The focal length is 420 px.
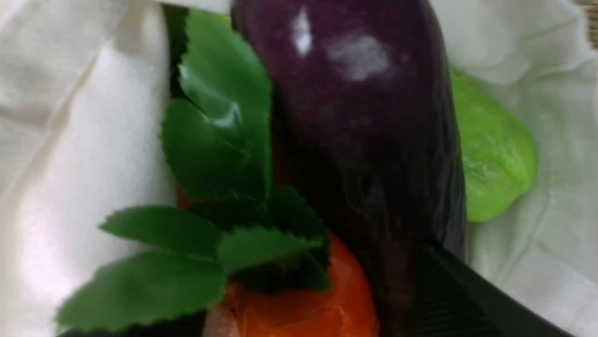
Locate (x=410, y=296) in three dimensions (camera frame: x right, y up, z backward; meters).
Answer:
(0.032, -0.035, -0.122)

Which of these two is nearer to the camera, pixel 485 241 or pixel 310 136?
pixel 310 136

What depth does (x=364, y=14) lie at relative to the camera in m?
0.093

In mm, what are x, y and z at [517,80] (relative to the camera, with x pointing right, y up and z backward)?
(109, 47, -213)

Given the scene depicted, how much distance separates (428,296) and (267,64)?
0.070 metres

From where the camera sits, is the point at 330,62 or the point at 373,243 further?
the point at 373,243

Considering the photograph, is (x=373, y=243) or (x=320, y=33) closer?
(x=320, y=33)

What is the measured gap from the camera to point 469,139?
0.616 feet

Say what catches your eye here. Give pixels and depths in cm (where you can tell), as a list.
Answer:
- glossy purple eggplant (364,117): 9.7 cm
- orange carrot (317,304)

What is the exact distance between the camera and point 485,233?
0.219m

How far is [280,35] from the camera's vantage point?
0.312ft

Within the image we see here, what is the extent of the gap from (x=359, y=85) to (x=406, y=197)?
0.106 ft

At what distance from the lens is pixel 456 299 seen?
9.2 cm

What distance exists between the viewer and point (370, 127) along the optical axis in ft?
0.322

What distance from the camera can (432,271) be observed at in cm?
10.5

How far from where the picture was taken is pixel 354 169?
103mm

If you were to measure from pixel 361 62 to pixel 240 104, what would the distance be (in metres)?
0.029

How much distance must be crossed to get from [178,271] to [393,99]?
0.061 meters
